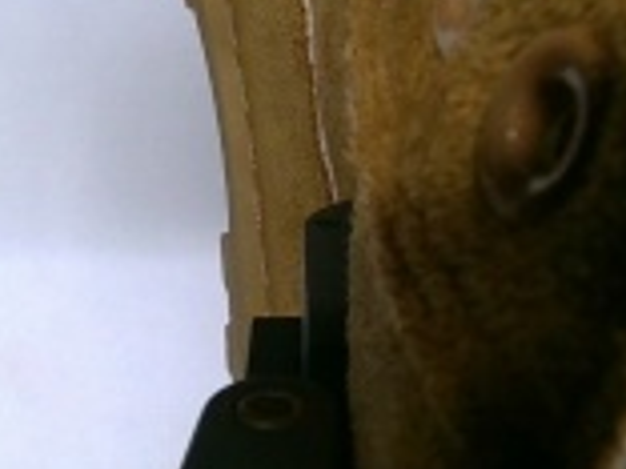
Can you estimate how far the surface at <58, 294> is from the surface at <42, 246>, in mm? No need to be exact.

around 21 mm

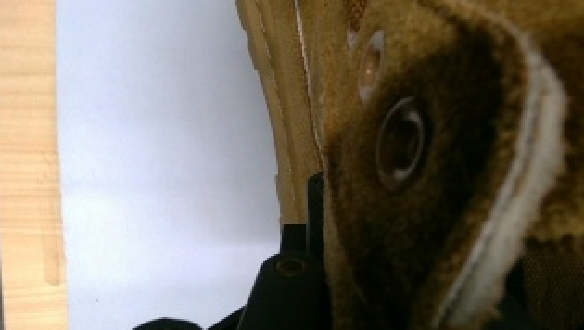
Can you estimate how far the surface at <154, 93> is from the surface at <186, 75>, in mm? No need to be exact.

around 23 mm

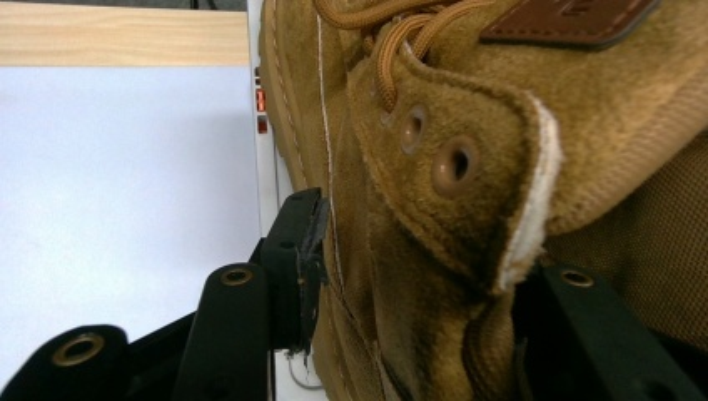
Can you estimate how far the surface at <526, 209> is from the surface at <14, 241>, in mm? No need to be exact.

around 396 mm

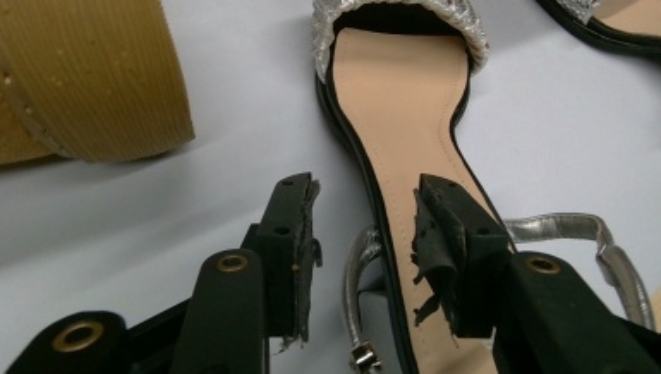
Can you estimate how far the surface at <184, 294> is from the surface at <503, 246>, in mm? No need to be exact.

around 119 mm

